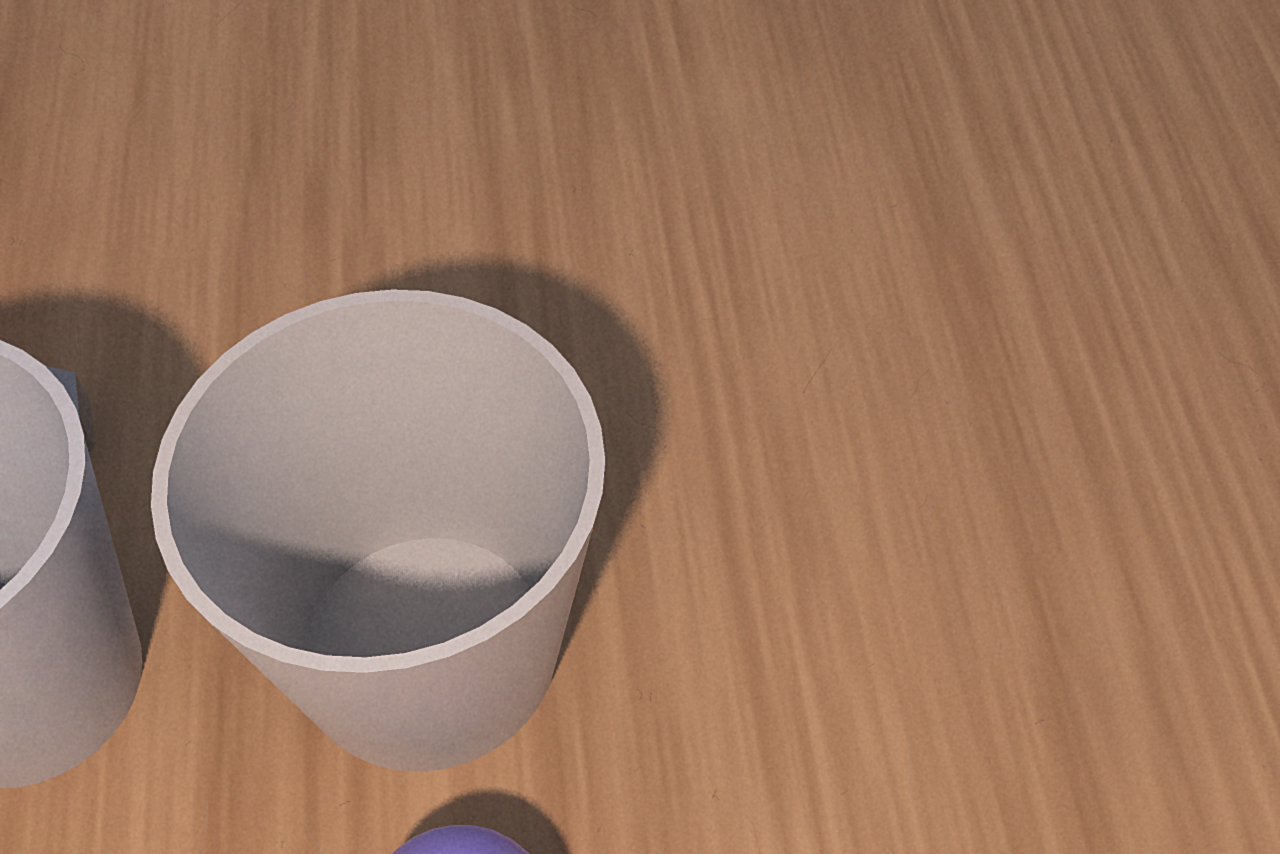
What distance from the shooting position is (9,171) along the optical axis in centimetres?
45.9

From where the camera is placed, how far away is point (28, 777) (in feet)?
1.148

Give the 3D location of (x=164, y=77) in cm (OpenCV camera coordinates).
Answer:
(-14.5, -10.7, 48.0)

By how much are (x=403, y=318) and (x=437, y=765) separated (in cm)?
10.1

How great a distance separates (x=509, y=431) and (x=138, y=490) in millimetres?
111

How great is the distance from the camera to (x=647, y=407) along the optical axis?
0.411 metres

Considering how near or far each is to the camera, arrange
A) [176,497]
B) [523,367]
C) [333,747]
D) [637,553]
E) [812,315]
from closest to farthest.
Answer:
1. [176,497]
2. [523,367]
3. [333,747]
4. [637,553]
5. [812,315]

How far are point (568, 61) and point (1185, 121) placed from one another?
186 millimetres

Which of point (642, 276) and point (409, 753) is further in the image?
point (642, 276)

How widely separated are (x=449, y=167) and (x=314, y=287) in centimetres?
5.6

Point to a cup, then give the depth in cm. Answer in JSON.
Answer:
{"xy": [387, 516], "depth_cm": 37.6}

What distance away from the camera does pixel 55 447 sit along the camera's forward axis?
0.331m

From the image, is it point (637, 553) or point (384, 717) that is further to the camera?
point (637, 553)

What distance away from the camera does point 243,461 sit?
0.334 metres

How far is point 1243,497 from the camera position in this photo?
1.297 ft

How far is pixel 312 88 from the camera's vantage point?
1.567ft

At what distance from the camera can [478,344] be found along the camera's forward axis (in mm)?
333

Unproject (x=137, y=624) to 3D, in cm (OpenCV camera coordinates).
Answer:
(-12.0, 4.7, 37.7)
